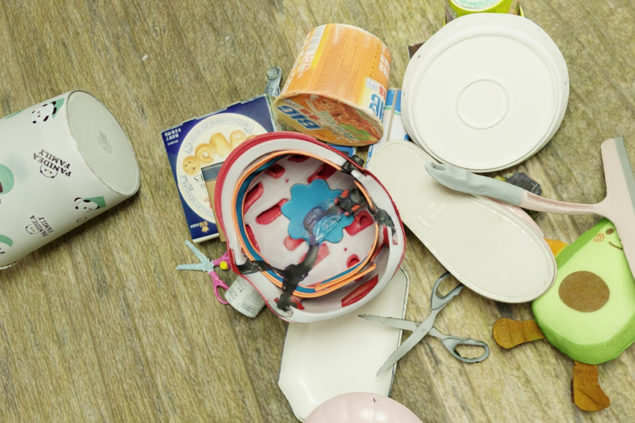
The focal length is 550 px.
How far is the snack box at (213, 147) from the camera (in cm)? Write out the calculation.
Edges: (184, 122), (217, 237)
Physical size across the line of sight ≈ 18.1 cm
Size in pixels = √((217 - 184)² + (237 - 122)²) = 120 px
Distance from the camera = focal length × physical size / size in pixels = 550 × 18.1 / 120 = 83.0 cm
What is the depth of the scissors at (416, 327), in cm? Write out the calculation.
Edges: (376, 376), (467, 338)
Physical size across the line of sight ≈ 12.9 cm
Size in pixels = √((467 - 376)² + (376 - 338)²) = 99 px
Distance from the camera = focal length × physical size / size in pixels = 550 × 12.9 / 99 = 71.7 cm
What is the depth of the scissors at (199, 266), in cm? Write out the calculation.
Edges: (176, 268), (227, 285)
Physical size across the line of sight ≈ 8.5 cm
Size in pixels = √((227 - 176)² + (285 - 268)²) = 54 px
Distance from the camera = focal length × physical size / size in pixels = 550 × 8.5 / 54 = 86.6 cm
